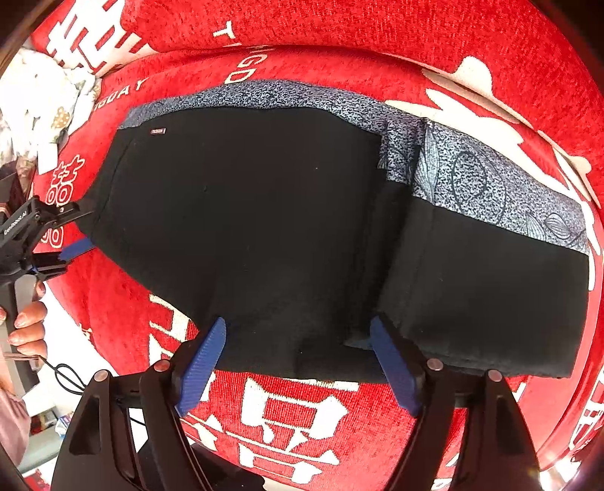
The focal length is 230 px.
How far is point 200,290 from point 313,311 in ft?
0.268

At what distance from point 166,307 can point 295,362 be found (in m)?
0.123

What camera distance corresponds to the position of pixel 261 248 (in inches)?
5.81

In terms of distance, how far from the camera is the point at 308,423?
153 mm

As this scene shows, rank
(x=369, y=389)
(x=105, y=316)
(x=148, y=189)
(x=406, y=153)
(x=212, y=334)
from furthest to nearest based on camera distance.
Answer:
(x=105, y=316)
(x=148, y=189)
(x=369, y=389)
(x=406, y=153)
(x=212, y=334)

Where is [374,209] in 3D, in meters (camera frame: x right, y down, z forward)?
(0.048, -0.029, 0.134)

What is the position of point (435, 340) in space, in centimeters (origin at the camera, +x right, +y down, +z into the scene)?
(8.2, 4.9, 11.3)

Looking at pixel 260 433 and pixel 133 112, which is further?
pixel 133 112

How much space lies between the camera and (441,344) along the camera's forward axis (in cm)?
11.2

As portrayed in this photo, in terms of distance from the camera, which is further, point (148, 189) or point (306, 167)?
point (148, 189)

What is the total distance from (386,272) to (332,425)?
0.130 metres

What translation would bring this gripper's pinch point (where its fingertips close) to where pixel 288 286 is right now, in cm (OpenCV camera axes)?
(-0.6, -1.9, 1.3)

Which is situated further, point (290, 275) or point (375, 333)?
point (290, 275)

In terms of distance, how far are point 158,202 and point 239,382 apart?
16.2 cm

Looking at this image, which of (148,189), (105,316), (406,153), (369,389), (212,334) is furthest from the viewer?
(105,316)

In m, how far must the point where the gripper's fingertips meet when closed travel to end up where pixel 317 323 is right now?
0.015

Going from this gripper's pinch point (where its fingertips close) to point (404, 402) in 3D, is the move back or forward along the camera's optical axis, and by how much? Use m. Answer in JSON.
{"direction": "back", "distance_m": 0.064}

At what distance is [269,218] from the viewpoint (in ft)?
0.486

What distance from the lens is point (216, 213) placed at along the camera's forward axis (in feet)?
0.515

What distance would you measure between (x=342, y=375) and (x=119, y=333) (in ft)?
0.801

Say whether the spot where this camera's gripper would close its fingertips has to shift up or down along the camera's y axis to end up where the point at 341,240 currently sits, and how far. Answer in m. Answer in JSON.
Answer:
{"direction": "up", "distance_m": 0.046}

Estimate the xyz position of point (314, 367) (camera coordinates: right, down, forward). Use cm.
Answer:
(1.1, 6.9, 13.4)

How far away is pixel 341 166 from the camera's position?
14.2 cm

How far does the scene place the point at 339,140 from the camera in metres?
0.144

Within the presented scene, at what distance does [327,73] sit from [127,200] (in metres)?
0.235

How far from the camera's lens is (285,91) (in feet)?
0.469

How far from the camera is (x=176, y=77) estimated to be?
0.224 metres
